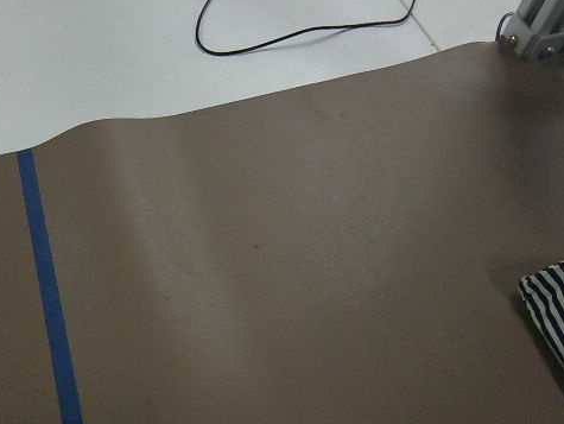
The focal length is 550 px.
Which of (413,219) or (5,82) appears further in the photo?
(5,82)

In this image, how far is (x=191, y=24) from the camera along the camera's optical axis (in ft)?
1.97

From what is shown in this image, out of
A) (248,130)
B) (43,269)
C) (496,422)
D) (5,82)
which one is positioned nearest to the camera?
(496,422)

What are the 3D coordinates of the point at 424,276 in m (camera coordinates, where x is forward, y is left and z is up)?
(0.332, -0.084, -0.038)

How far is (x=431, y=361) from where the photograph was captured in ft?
0.99

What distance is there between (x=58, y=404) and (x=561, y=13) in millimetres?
410

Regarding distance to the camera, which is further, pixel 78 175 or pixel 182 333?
pixel 78 175

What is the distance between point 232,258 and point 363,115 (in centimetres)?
14.8

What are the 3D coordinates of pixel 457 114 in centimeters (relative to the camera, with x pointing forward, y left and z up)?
(40.6, -12.5, 7.0)

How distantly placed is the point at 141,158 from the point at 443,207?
0.650ft

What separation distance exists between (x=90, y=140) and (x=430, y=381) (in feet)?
0.84

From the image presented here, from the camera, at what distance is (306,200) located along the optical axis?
1.165 feet

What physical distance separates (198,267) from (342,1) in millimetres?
437

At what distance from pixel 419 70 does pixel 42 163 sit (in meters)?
0.28

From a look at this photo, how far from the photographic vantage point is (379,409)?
286 millimetres

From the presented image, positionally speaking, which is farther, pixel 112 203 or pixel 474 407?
pixel 112 203

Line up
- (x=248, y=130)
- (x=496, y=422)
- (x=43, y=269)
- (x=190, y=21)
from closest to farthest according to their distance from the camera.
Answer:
(x=496, y=422) → (x=43, y=269) → (x=248, y=130) → (x=190, y=21)

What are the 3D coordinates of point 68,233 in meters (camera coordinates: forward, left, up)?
(0.326, 0.129, -0.013)

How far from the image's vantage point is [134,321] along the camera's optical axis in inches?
11.81

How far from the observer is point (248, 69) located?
57.1 cm

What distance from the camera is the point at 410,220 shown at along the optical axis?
1.157ft

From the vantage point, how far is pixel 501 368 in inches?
11.99

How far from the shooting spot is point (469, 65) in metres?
0.43
